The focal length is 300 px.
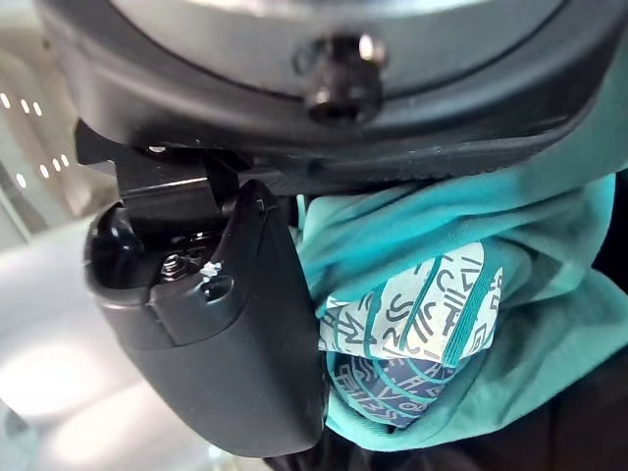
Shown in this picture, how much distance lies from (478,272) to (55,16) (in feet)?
0.347

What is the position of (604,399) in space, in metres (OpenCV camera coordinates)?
(0.095, 0.053, 0.096)

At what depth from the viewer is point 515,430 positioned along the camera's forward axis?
11.6 cm

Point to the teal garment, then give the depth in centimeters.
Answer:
[442,285], 8.9 centimeters

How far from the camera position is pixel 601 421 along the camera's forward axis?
95mm

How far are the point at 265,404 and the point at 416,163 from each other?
0.209 feet

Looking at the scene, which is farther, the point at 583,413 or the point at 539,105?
the point at 583,413

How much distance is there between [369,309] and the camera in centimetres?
9.1

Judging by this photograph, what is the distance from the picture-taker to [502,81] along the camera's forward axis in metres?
0.047

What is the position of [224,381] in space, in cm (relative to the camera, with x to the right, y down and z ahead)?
(-2.0, 2.9, 6.0)

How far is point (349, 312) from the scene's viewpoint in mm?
93

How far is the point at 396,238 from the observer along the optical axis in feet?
0.305

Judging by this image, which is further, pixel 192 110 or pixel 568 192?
pixel 568 192

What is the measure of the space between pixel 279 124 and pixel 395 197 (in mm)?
56

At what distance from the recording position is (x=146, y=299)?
0.047m

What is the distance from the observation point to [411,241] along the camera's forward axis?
93 millimetres

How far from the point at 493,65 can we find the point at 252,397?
0.077 meters
